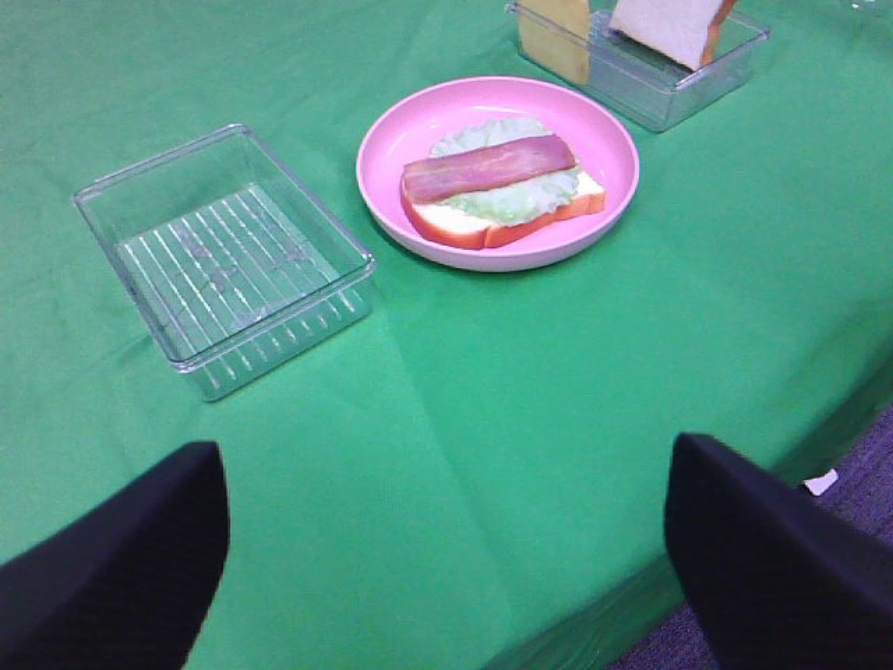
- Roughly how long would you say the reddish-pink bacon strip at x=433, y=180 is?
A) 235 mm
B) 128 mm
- B
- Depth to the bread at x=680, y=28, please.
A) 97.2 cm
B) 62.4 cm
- B
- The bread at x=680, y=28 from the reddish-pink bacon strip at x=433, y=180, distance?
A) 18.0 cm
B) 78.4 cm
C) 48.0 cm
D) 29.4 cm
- D
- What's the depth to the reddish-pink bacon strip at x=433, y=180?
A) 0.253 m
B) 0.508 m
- B
